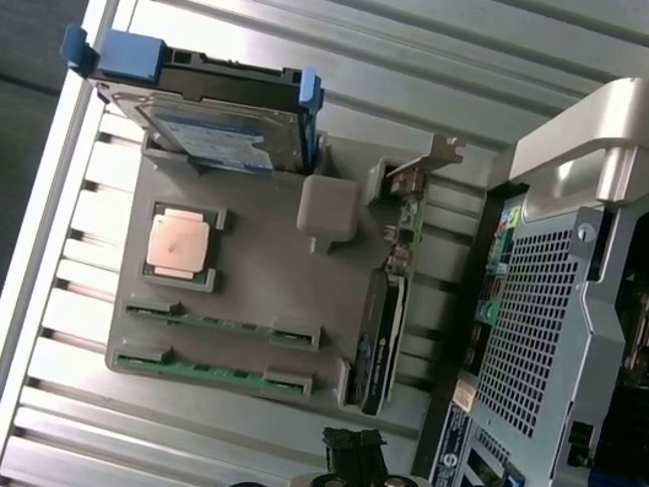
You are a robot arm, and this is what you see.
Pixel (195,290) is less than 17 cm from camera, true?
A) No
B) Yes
A)
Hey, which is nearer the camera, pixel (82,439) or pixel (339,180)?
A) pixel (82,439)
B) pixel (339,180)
B)
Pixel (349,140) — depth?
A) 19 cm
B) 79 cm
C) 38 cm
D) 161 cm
C)
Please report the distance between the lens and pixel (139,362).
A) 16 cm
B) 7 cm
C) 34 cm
C)
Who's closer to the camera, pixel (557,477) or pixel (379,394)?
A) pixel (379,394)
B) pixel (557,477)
B)
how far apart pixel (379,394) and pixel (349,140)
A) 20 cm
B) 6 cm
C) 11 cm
A)
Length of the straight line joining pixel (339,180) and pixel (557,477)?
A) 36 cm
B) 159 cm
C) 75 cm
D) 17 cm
D)
